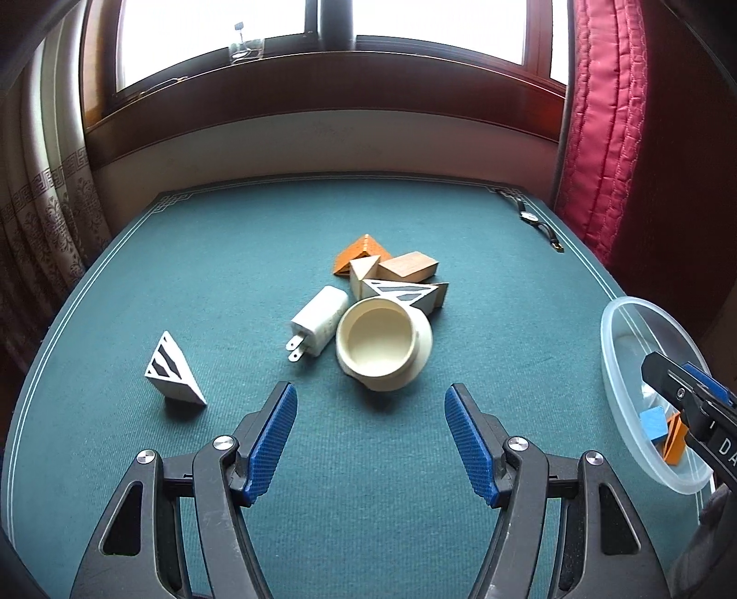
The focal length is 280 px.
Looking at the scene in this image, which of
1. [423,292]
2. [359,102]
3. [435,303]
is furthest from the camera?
[359,102]

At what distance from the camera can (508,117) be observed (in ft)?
1.30

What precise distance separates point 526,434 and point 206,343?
24.3 cm

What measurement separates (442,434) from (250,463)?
0.412 ft

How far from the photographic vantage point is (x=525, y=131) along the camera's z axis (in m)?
0.41

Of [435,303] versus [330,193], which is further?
[330,193]

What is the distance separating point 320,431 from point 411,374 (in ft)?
0.21

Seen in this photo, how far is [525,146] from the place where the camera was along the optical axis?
43.5 cm

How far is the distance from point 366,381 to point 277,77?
0.48m

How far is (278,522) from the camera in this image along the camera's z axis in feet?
0.38

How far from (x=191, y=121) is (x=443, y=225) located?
18.78 inches

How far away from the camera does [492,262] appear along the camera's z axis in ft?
0.94

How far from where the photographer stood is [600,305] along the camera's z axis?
0.811 feet

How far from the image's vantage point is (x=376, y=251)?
25.4 centimetres

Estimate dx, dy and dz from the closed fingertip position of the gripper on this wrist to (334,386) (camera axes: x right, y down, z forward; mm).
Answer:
(-22, 14, 50)

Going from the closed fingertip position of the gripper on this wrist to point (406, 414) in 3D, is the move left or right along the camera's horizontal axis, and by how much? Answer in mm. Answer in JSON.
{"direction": "right", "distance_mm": 24}

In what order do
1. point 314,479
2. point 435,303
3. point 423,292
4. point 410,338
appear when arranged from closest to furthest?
point 314,479 < point 410,338 < point 423,292 < point 435,303

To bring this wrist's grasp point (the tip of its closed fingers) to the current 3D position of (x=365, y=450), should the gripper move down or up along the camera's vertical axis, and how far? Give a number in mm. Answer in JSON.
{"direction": "down", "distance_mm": 46}

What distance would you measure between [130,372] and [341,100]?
476mm

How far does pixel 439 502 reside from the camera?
128 millimetres

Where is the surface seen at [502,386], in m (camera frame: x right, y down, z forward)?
(0.095, 0.053, 0.182)

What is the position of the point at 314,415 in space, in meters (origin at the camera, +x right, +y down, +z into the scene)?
(-0.033, 0.064, 0.165)

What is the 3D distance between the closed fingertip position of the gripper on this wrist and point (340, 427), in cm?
4.9

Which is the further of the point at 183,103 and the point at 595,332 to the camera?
the point at 183,103

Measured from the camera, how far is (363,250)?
9.48 inches

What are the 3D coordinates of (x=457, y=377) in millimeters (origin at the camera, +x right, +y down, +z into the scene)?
(62, 46, 188)

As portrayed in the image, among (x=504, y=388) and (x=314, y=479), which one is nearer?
(x=314, y=479)
